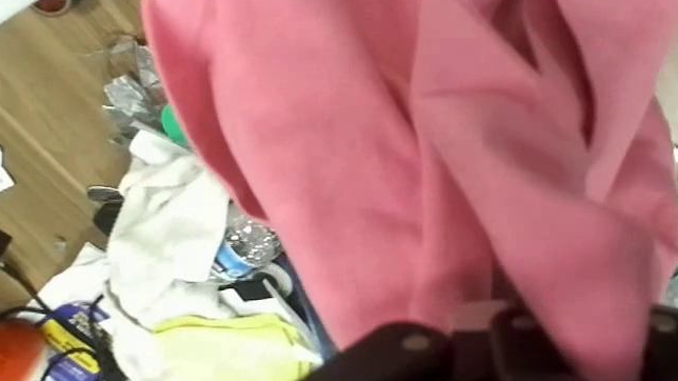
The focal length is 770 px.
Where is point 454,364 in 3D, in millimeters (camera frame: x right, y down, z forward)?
(19, 28, 123)

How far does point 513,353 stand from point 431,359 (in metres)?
0.013

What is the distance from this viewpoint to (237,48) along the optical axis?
17.1cm

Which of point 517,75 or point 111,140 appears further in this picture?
point 111,140

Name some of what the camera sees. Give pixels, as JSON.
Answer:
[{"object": "pink cloth", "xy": [406, 106]}]

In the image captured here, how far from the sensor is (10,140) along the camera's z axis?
30.99 inches

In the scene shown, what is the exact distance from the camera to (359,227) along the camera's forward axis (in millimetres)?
162

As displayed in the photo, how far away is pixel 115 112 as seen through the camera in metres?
0.725

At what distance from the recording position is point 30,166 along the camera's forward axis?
80.3 cm

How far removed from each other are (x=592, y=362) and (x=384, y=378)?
0.036 meters

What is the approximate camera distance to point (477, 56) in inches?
5.78

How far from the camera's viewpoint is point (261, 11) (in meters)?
0.169

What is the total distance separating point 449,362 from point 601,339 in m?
0.026

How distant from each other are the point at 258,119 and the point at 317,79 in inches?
0.61

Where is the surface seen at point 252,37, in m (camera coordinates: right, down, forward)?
(-0.019, -0.033, 0.170)

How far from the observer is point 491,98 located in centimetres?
14.4

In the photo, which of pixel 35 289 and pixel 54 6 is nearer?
pixel 54 6

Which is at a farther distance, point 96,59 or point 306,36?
point 96,59
